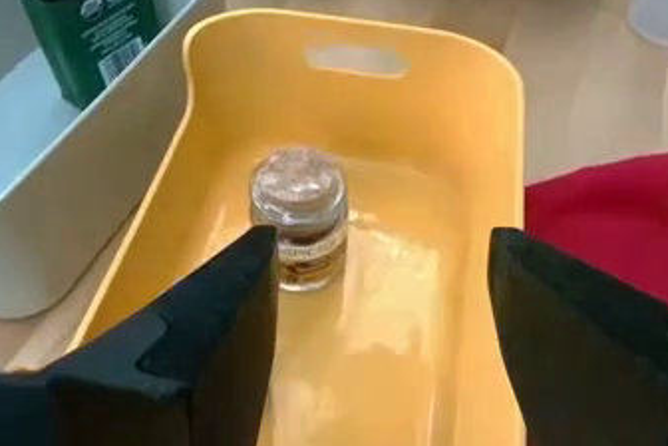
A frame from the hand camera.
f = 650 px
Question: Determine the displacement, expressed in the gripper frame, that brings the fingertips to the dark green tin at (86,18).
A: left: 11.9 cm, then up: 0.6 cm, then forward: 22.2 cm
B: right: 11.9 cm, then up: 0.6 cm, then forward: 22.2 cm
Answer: A

